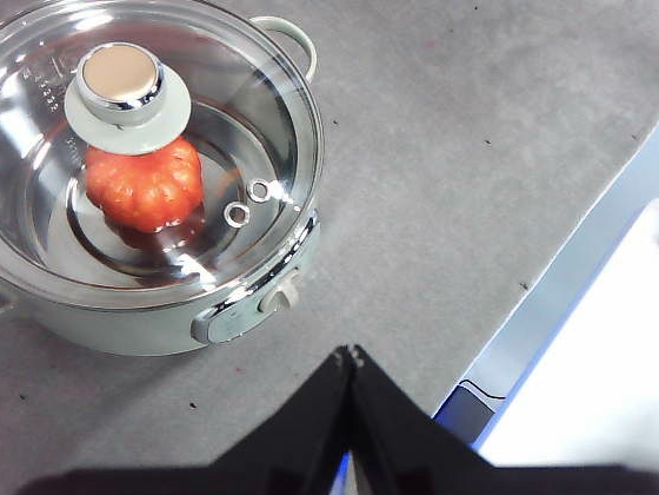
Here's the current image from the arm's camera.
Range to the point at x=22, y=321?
Depth: 43 cm.
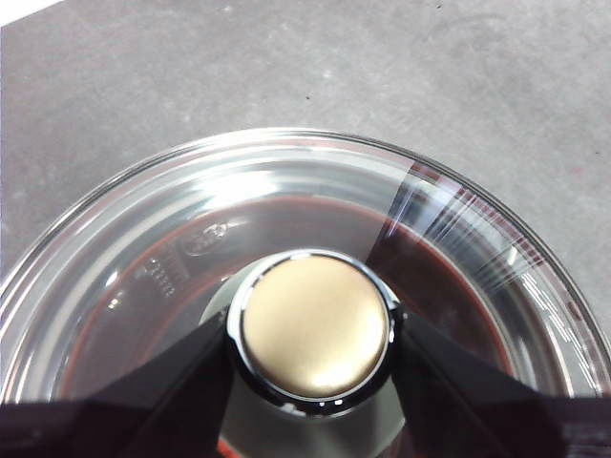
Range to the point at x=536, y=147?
Depth: 44 cm.
